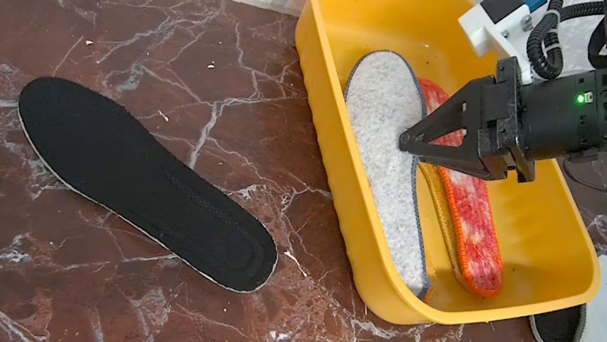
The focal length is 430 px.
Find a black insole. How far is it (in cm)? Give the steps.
Location: (94, 145)
Edges: (21, 92), (271, 273)
Size in pixels = sqrt((271 - 21)**2 + (273 - 92)**2) = 309 px
True size ~ 23.7 cm
Distance = focal length * true size / size in pixels = 430 * 23.7 / 309 = 33.0 cm
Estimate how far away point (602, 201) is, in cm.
57.6
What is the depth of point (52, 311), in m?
0.287
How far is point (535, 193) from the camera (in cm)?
44.7
